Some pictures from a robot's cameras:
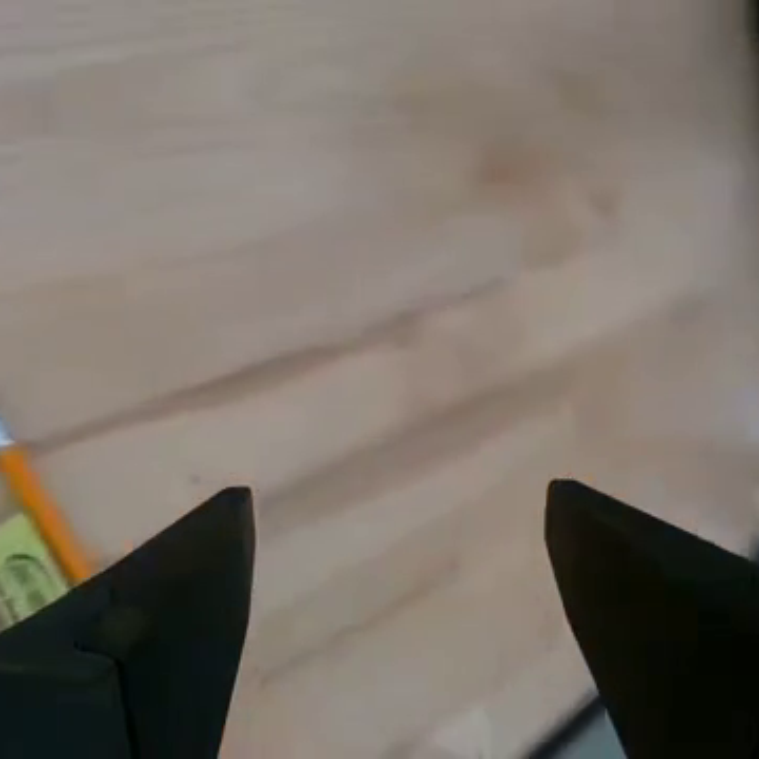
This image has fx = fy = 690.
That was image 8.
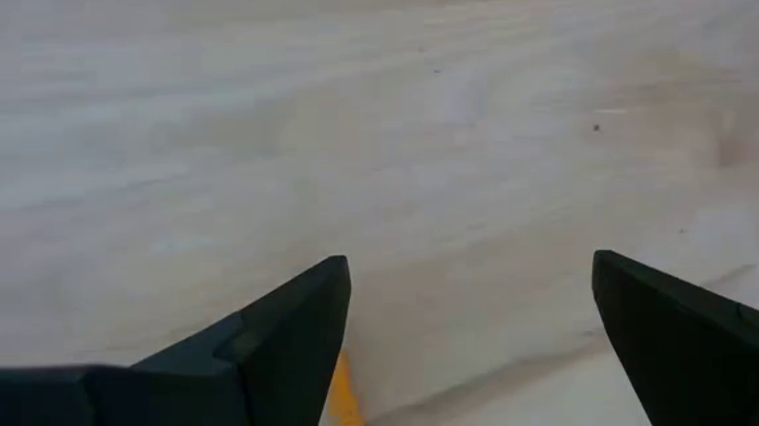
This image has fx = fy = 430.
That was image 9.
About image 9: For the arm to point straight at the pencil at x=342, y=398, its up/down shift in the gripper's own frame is 6 cm down.
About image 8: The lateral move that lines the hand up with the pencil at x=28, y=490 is 11 cm to the left.
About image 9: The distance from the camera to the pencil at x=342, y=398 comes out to 14 cm.
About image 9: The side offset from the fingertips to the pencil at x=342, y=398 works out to 4 cm to the left.
